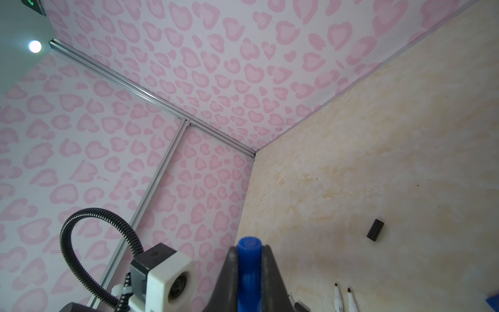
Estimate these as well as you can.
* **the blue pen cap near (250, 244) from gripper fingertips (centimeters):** 1.0
